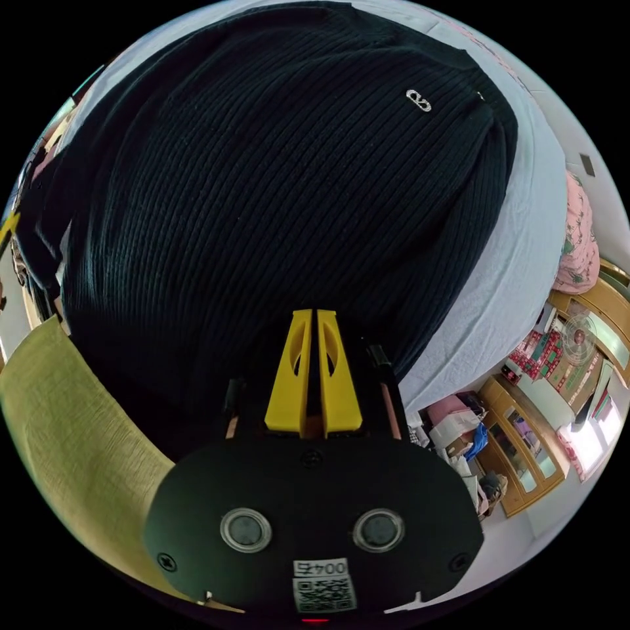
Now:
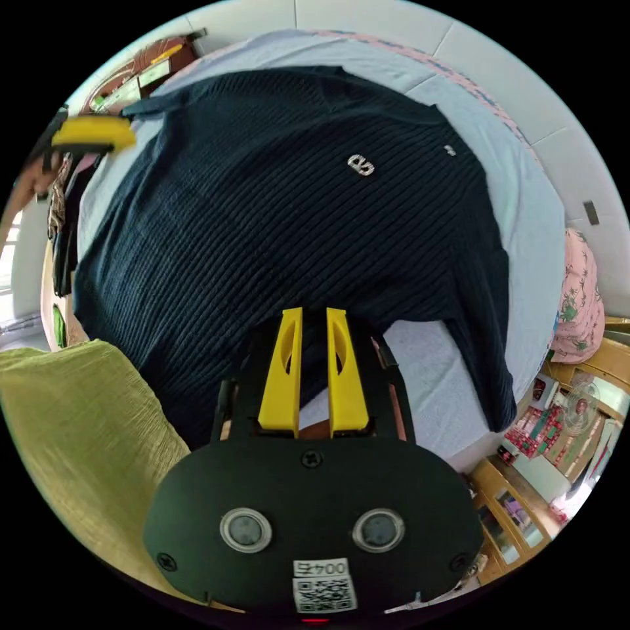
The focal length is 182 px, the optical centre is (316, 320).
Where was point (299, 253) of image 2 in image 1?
[368, 178]
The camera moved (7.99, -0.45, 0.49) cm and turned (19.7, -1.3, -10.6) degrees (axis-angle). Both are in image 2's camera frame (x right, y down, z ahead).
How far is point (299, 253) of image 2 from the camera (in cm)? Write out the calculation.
In image 1: (368, 178)
Lens distortion: too large to triangulate
Depth ~ 15.1 cm
